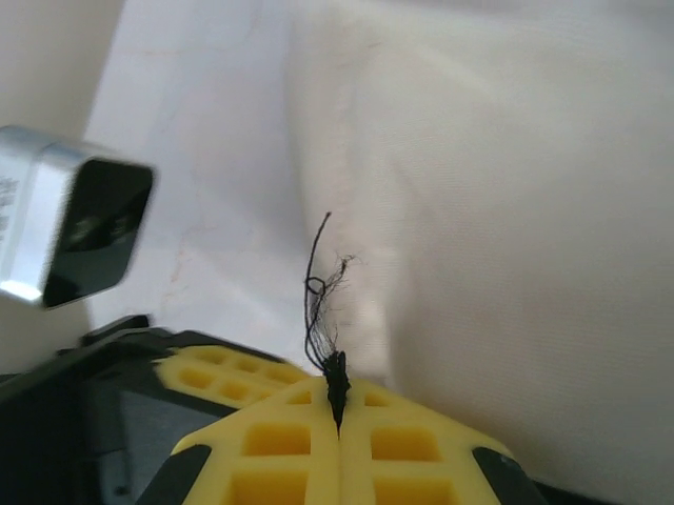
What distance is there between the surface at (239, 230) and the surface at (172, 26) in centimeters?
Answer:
~20.2 cm
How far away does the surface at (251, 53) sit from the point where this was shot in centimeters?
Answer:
~31.0 cm
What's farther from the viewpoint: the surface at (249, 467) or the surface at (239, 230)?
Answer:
the surface at (239, 230)
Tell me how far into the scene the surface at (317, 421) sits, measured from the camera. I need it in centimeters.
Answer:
~7.2 cm
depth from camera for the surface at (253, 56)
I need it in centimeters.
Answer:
~30.8 cm
